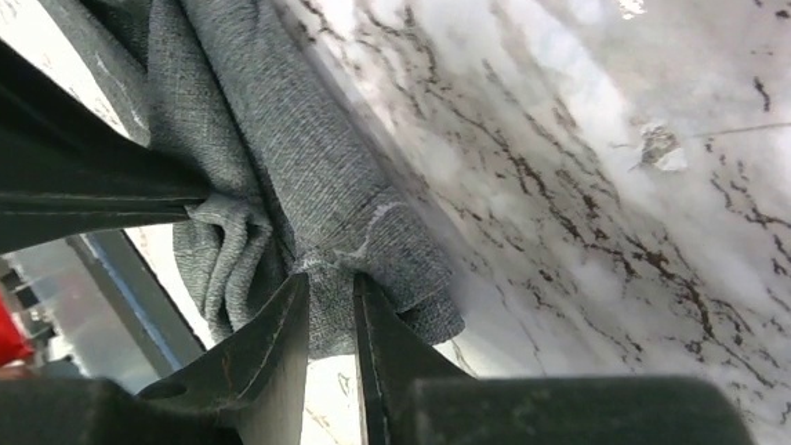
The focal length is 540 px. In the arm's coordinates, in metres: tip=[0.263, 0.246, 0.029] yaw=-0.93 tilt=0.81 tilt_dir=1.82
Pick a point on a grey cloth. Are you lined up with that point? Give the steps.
Grey cloth: pixel (188, 50)
Where the gripper would land if it went straight down: (330, 287)
Offset right in the image ≈ -0.055 m
Offset up in the image ≈ 0.053 m
Image right, in the arm's axes = (cos(yaw), sin(yaw)) = (cos(-0.93), sin(-0.93)) = (0.598, -0.802)
Image up, in the arm's axes = (-sin(yaw), cos(yaw)) = (0.802, 0.598)
Move = offset right * image right + offset up * image up = -0.055 * (0.598, -0.802) + 0.053 * (0.802, 0.598) = (0.010, 0.076) m
Goal = tip + move = (0.263, 0.246) + (0.010, 0.076) = (0.273, 0.322) m
Length of the move = sqrt(0.010^2 + 0.076^2) = 0.077 m
Lined up (within 0.02 m)? 0.077 >= 0.02, so no
